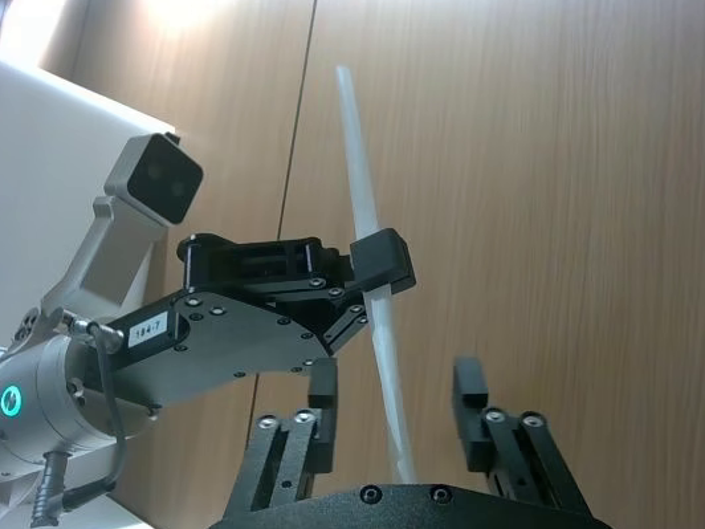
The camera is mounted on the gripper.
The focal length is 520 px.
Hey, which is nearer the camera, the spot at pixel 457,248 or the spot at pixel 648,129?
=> Pretty sure it's the spot at pixel 648,129.
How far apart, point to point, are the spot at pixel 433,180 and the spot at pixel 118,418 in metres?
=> Looks like 0.450 m.
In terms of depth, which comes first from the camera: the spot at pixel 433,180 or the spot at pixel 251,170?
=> The spot at pixel 433,180, by the look of it.
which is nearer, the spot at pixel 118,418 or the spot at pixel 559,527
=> Pretty sure it's the spot at pixel 559,527.
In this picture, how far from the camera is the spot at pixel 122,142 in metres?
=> Roughly 0.914 m from the viewpoint.
